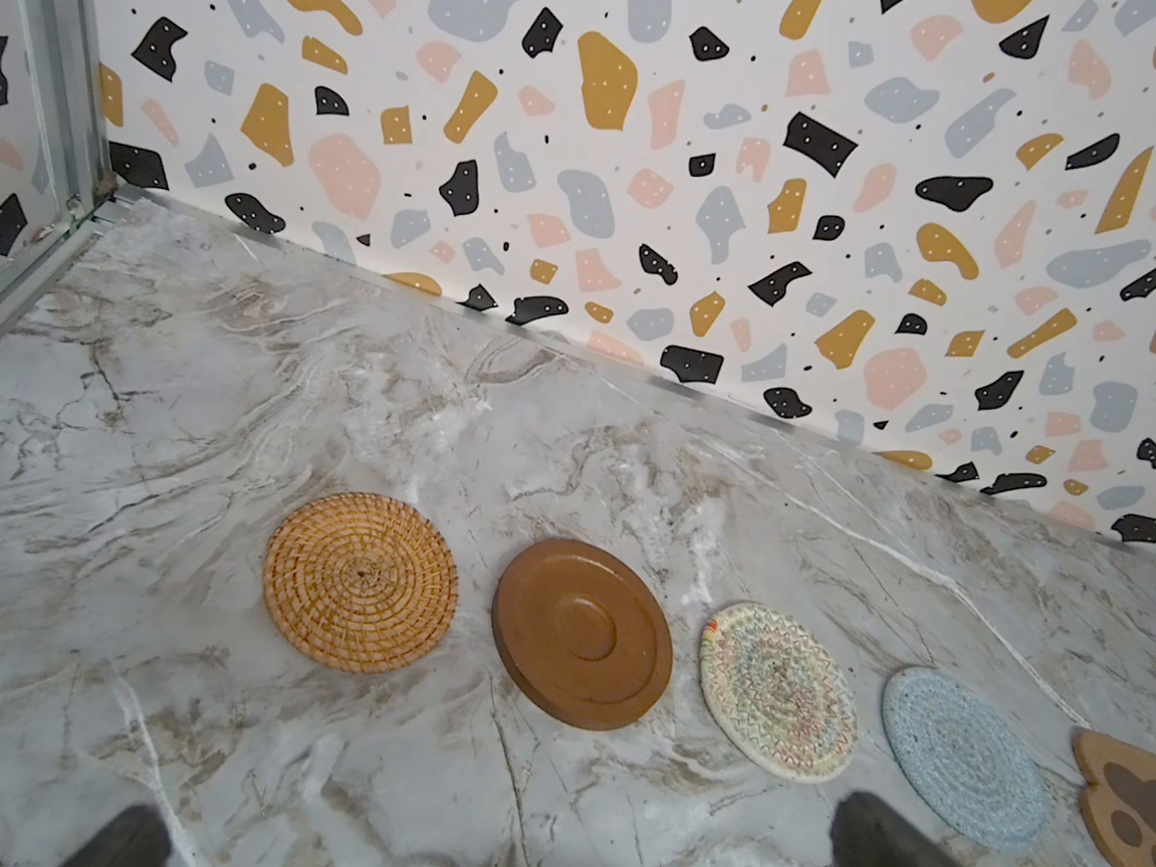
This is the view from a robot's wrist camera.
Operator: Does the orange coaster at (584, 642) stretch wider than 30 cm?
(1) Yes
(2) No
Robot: (2)
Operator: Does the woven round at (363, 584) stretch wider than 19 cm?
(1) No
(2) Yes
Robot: (1)
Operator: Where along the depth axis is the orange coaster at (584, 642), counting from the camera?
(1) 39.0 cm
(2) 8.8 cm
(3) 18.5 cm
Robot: (1)
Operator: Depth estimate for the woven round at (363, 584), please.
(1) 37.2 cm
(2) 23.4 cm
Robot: (1)
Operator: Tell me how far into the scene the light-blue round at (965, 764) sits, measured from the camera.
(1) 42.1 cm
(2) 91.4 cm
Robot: (1)
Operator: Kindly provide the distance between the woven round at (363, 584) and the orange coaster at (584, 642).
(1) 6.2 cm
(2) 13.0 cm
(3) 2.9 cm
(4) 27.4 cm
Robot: (2)
